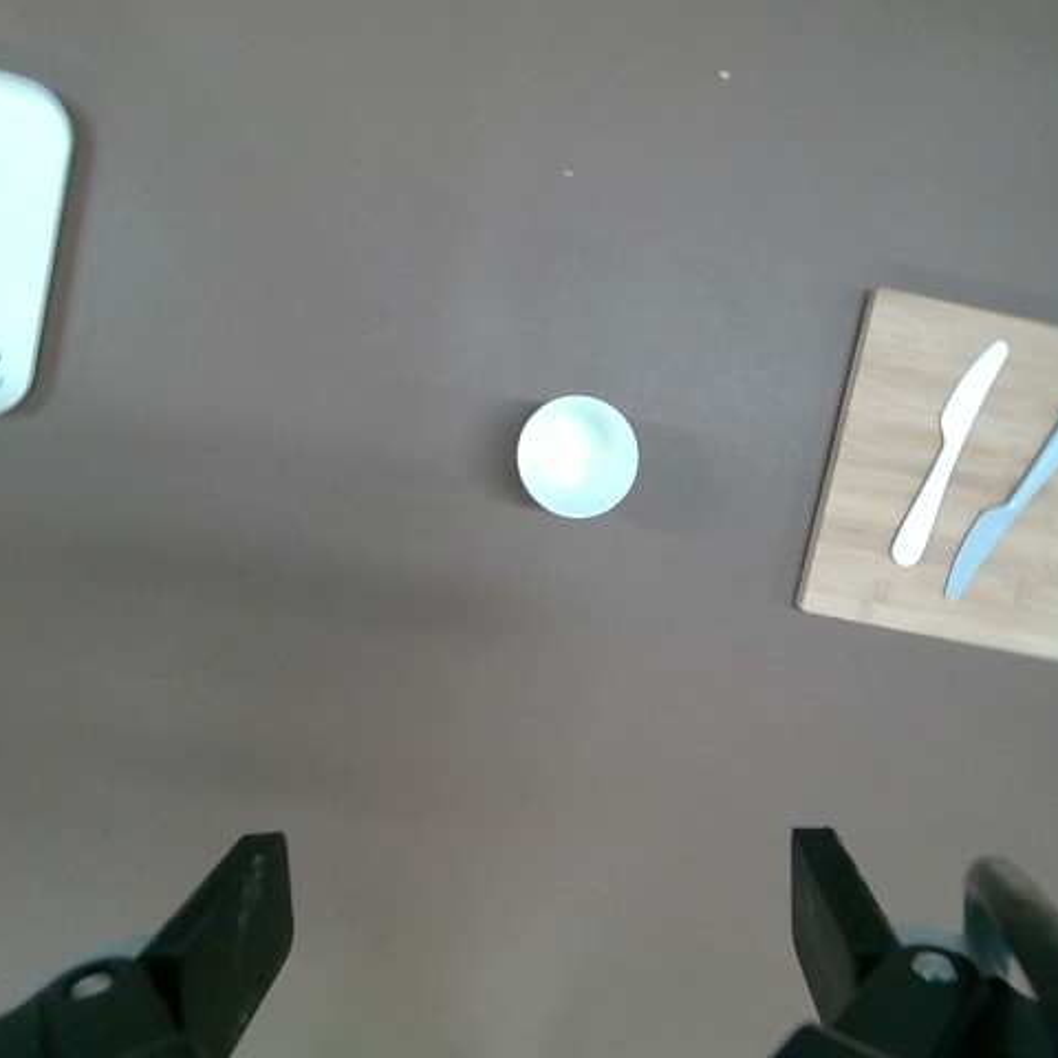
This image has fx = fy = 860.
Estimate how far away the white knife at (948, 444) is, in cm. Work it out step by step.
Physical size ~ 16.8 cm
Edge pixels: (898, 562), (990, 347)
Size in pixels = sqrt((990 - 898)**2 + (562 - 347)**2) = 234 px
Depth = focal length * physical size / size in pixels = 860 * 16.8 / 234 = 61.7 cm
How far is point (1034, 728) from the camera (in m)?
0.669
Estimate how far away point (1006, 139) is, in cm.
60.3
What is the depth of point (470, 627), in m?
0.631
